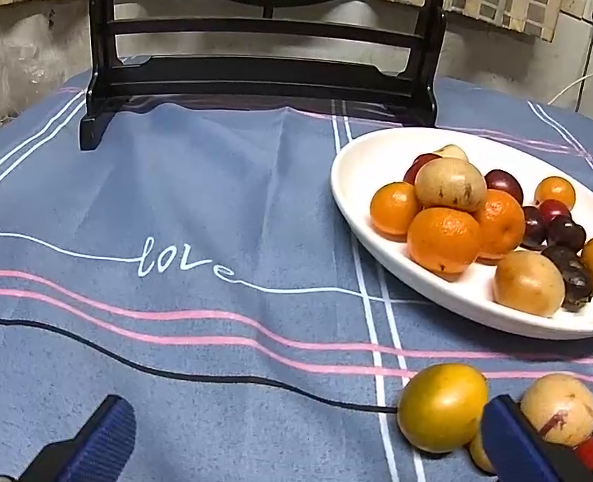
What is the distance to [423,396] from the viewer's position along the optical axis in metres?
0.163

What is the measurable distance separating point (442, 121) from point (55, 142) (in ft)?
1.369

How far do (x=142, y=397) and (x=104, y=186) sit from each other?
7.67 inches

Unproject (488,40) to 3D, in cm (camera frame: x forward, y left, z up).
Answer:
(97.9, -49.4, 53.1)

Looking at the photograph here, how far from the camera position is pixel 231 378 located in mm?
190

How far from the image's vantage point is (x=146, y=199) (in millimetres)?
296

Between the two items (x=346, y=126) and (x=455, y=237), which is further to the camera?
(x=346, y=126)

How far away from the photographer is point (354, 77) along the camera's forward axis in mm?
442

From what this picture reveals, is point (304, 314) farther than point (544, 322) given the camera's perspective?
Yes

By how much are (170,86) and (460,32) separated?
2.823ft

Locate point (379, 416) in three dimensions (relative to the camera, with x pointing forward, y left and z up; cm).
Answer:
(18.8, -3.8, -8.1)

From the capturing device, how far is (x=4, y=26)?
942 mm

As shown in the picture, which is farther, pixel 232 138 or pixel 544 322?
pixel 232 138

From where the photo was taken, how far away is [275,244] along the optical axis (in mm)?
272

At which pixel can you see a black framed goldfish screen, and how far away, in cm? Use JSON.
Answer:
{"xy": [264, 72], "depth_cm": 43.4}

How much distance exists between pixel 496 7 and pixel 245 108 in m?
0.712

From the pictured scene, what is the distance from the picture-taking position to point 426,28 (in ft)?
1.341

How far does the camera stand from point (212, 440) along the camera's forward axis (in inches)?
6.59
